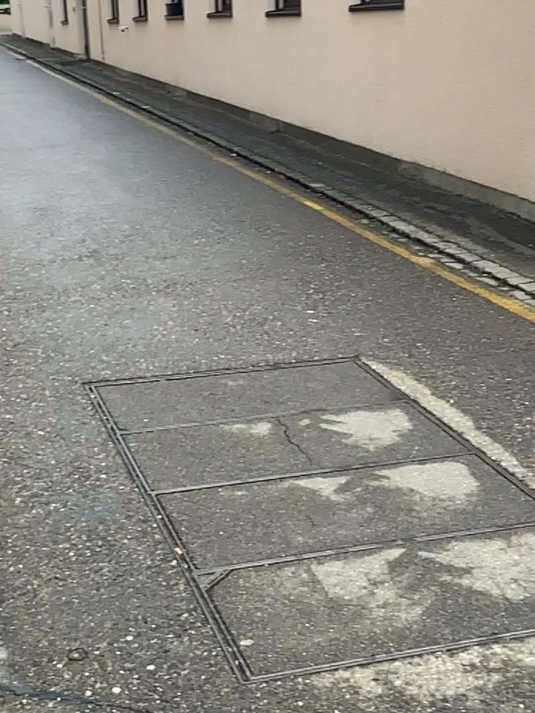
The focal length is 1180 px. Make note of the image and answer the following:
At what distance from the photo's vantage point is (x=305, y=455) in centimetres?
408

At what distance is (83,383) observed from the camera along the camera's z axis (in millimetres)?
4772

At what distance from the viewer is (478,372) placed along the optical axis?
492cm

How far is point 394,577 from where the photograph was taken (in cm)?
325

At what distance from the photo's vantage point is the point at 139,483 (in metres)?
3.85

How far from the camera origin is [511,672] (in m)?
2.81

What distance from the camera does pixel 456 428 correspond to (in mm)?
4326

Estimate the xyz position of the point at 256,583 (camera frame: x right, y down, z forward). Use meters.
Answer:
(-0.03, 0.61, 3.22)

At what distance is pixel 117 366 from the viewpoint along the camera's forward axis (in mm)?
4968

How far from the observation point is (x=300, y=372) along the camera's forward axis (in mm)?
4908
